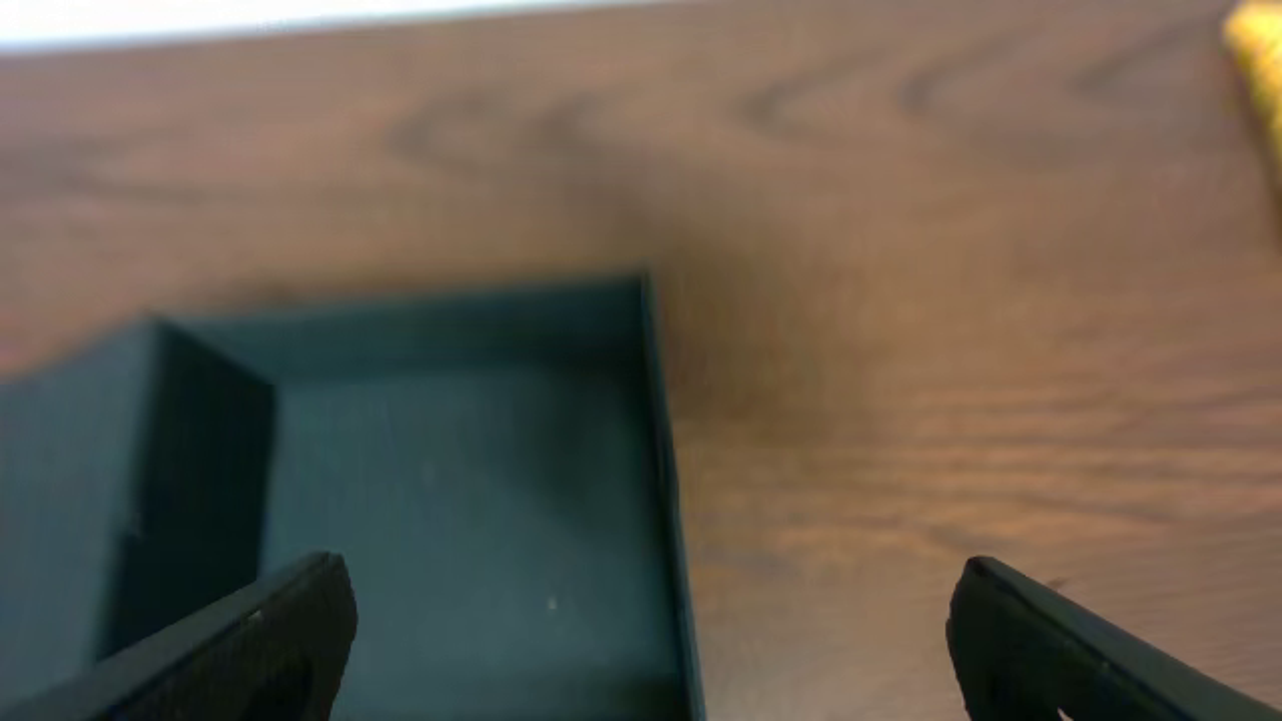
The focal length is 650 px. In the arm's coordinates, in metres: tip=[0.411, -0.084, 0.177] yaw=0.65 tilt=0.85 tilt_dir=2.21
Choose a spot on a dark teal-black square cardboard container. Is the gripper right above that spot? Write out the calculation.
Dark teal-black square cardboard container: pixel (421, 433)
Where the gripper would land: (640, 619)
Gap right in the picture ≈ -0.101 m
Gap up in the picture ≈ 0.080 m
Picture right, in the arm's axes = (cos(yaw), sin(yaw)) = (cos(0.65), sin(0.65)) = (0.796, 0.605)
Picture up, in the arm's axes = (-sin(yaw), cos(yaw)) = (-0.605, 0.796)
Move = gap right · picture right + gap up · picture up = -0.101 · (0.796, 0.605) + 0.080 · (-0.605, 0.796) = (-0.129, 0.003) m
New position = tip + move = (0.411, -0.084) + (-0.129, 0.003) = (0.282, -0.081) m
Distance to move = √((-0.129)² + 0.003²) = 0.129 m
Lined up (within 0.02 m)? 0.129 ≥ 0.02, so no
